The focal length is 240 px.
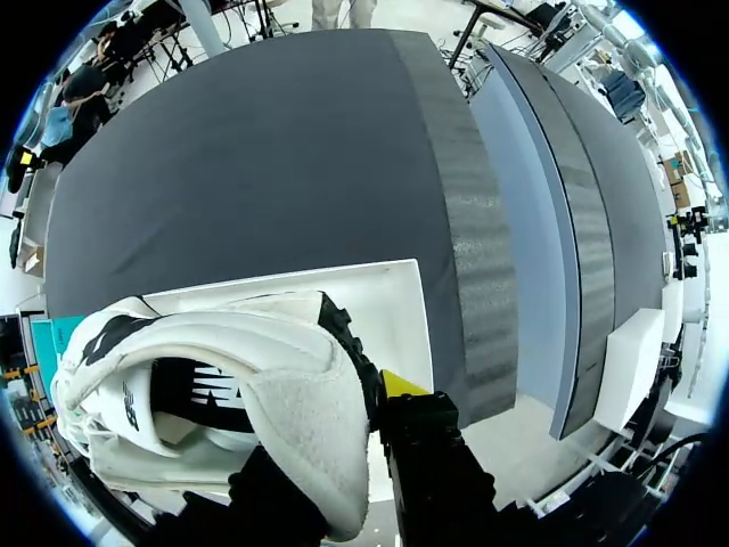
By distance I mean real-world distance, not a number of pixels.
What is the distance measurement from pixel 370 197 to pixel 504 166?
56.3 cm

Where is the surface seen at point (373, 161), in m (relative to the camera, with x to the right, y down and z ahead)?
(0.017, -0.197, 0.367)

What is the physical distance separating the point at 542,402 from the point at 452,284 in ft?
1.898

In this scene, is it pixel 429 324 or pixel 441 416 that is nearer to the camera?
pixel 441 416

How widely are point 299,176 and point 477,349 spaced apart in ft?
1.384

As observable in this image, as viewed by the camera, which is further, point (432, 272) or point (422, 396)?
point (432, 272)

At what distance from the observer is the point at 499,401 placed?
37.8cm

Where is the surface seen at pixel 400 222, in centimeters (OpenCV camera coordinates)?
(5.9, -8.9, 36.7)

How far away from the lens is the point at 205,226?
1.128 feet

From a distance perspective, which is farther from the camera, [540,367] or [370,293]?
[540,367]

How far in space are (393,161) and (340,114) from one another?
0.139 m

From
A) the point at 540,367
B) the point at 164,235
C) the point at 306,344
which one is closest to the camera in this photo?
the point at 306,344

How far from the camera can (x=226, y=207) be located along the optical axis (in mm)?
348

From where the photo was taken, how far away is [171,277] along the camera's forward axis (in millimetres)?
336

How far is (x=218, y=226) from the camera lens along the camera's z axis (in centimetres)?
34.6

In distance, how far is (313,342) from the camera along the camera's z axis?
3.33 inches

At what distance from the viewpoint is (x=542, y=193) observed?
491 millimetres

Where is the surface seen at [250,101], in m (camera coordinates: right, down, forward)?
(-0.231, -0.364, 0.354)

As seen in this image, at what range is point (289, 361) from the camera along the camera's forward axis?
0.072 m

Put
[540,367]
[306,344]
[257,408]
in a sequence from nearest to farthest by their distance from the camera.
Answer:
[257,408] → [306,344] → [540,367]

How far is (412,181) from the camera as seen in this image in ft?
1.218

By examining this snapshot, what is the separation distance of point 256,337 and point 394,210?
33.0 cm

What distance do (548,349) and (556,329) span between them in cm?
6.9
